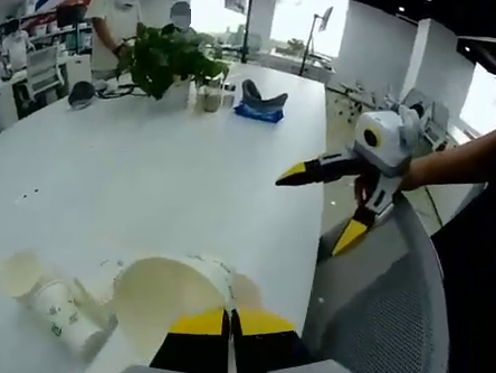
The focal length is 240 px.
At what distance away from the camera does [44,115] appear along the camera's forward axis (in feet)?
2.221

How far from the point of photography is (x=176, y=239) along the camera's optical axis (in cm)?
37.1

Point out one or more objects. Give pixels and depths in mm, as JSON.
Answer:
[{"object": "potted plant", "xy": [161, 61], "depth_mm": 617}, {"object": "toppled cup", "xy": [52, 303], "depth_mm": 179}, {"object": "paper cup", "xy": [169, 302], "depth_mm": 105}]

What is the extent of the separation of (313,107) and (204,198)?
32.89 inches

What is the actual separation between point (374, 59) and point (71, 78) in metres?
5.576

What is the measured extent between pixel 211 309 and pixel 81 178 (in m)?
0.495

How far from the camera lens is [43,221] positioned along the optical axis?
326 millimetres

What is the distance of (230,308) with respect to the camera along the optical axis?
0.354ft

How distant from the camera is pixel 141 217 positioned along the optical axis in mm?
392

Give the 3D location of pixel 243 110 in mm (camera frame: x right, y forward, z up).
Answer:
(-15, 812, 270)

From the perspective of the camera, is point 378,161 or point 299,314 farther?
point 299,314

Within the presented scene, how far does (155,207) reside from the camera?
416 mm

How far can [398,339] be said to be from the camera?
190 millimetres

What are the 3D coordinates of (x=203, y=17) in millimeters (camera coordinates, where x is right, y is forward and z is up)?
(-976, 4673, 4169)

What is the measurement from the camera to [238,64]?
1738 mm

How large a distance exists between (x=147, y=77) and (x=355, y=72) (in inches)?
203.28

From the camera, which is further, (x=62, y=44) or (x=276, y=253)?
(x=62, y=44)

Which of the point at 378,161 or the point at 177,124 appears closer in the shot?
the point at 378,161
